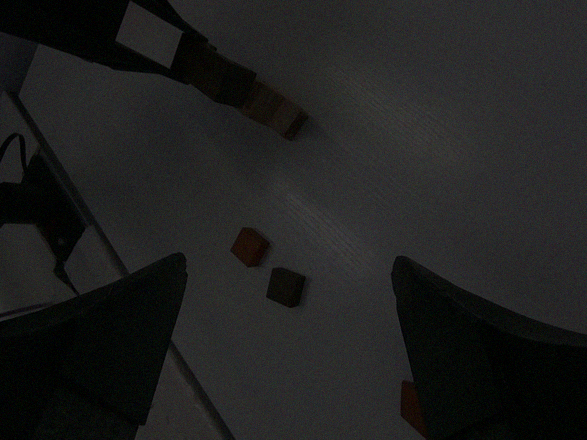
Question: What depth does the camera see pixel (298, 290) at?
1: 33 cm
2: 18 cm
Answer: 1

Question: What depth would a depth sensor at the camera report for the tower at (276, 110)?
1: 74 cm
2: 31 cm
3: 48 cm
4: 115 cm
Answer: 2

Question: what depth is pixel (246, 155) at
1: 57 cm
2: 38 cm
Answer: 2

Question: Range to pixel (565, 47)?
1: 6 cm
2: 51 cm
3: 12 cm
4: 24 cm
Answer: 4

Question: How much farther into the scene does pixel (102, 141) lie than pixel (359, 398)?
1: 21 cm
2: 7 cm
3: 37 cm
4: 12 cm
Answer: 1

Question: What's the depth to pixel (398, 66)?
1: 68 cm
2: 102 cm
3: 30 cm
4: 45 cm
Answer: 3

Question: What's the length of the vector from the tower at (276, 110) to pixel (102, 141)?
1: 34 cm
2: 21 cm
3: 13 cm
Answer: 1

